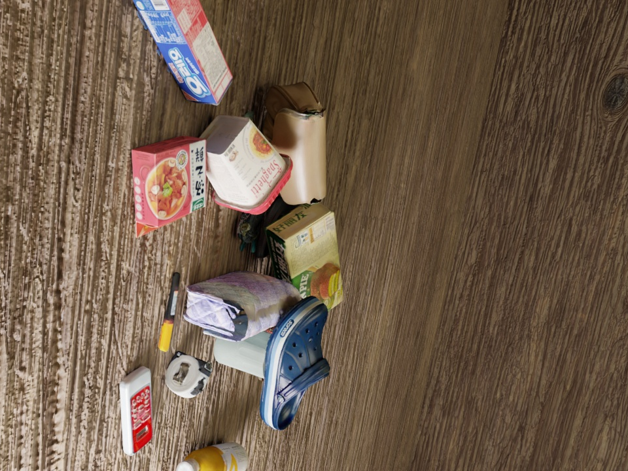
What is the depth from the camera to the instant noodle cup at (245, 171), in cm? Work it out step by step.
Edges: (245, 117), (245, 212)
Actual size across the line of sight ~ 14.5 cm
Apparent size = 212 - 117 = 95 px
Focal length ~ 600 px
Depth = focal length * actual size / apparent size = 600 * 14.5 / 95 = 91.6 cm
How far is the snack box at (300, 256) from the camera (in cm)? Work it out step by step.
Edges: (317, 203), (329, 309)
Actual size across the line of sight ~ 20.0 cm
Apparent size = sqrt((329 - 317)**2 + (309 - 203)**2) = 107 px
Depth = focal length * actual size / apparent size = 600 * 20.0 / 107 = 112.1 cm
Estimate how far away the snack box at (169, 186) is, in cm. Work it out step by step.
Edges: (205, 140), (136, 236)
Actual size across the line of sight ~ 16.5 cm
Apparent size = sqrt((205 - 136)**2 + (236 - 140)**2) = 118 px
Depth = focal length * actual size / apparent size = 600 * 16.5 / 118 = 83.9 cm
